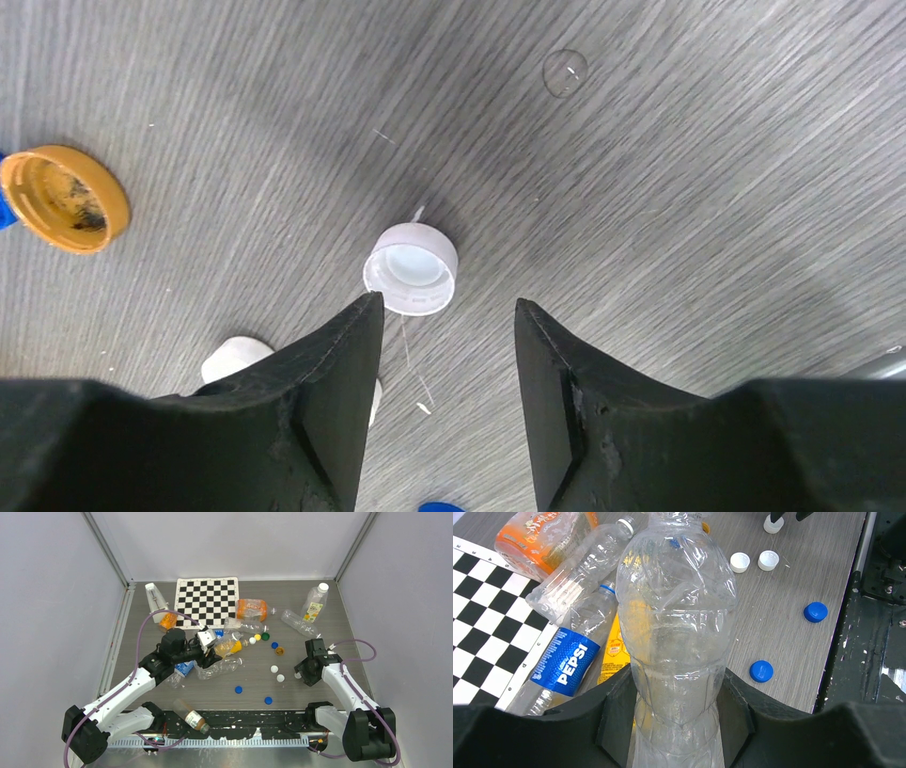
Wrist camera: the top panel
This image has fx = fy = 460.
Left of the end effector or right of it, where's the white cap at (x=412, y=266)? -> left
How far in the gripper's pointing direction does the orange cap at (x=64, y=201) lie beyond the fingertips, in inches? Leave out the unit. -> 1.9
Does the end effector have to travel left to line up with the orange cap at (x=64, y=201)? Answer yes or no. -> Yes
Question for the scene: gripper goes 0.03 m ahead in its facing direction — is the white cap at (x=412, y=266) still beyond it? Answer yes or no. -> No
